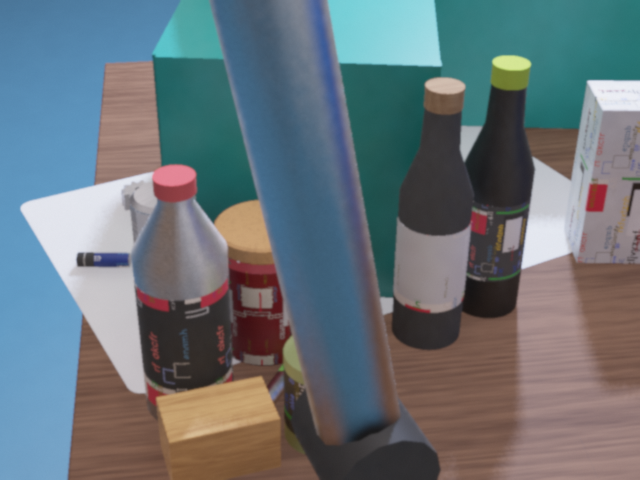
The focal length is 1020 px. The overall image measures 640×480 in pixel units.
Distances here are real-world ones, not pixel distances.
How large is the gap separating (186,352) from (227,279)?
61 millimetres

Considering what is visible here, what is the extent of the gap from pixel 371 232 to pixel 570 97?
1.428ft

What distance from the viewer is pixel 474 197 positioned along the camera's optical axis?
852 millimetres

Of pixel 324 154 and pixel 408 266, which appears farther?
pixel 408 266

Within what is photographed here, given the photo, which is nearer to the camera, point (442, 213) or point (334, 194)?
point (334, 194)

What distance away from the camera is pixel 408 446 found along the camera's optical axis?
562 mm

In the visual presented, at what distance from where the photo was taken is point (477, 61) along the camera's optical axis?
1191mm

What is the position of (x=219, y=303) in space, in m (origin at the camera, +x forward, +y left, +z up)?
(0.739, 0.073, -0.046)

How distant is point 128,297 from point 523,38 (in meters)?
0.56

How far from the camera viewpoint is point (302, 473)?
29.30 inches

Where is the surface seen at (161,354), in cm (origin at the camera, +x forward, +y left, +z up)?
(74.8, 11.7, -8.4)

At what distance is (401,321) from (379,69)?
214mm

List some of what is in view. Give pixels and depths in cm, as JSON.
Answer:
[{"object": "bottle", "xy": [499, 194], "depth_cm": 84.0}]

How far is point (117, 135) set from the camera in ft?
3.98

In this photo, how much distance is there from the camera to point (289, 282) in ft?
1.66

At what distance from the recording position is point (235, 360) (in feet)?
2.80

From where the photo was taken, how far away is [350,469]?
0.55 meters

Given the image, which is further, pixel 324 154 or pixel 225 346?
pixel 225 346
